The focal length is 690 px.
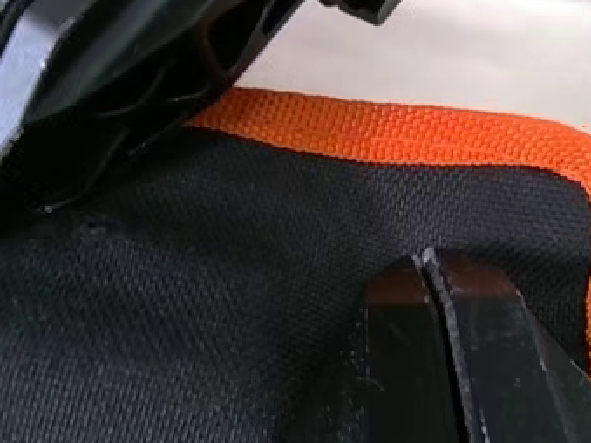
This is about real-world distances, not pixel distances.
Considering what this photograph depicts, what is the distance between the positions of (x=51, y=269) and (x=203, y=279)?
0.067 ft

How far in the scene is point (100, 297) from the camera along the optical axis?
9.3cm

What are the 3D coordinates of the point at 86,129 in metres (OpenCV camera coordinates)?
(-0.027, -0.012, 0.091)

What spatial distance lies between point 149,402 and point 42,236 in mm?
30

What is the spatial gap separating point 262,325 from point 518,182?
46 millimetres

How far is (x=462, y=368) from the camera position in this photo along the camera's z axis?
6.5 centimetres

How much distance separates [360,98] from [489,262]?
0.053 meters

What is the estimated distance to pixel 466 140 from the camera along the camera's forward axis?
111 millimetres

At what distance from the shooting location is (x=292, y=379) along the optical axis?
86 mm

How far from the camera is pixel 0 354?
0.088m

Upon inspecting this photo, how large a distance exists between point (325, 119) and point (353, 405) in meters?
0.061

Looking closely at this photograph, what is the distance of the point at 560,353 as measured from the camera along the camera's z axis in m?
0.069

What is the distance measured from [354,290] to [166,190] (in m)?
0.030

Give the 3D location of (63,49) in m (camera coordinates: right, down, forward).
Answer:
(-0.028, -0.021, 0.084)

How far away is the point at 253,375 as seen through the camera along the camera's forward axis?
0.283 ft

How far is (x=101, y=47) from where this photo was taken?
8.7 centimetres

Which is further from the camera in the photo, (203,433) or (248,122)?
(248,122)

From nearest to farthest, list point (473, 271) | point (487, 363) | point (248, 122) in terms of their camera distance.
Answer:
point (487, 363), point (473, 271), point (248, 122)

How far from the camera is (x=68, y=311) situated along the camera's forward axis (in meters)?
0.089

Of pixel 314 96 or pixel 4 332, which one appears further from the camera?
pixel 314 96

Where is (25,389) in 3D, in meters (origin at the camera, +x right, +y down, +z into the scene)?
(-0.033, 0.020, 0.086)

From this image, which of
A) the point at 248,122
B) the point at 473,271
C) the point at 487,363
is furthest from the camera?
the point at 248,122

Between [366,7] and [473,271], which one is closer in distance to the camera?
[473,271]
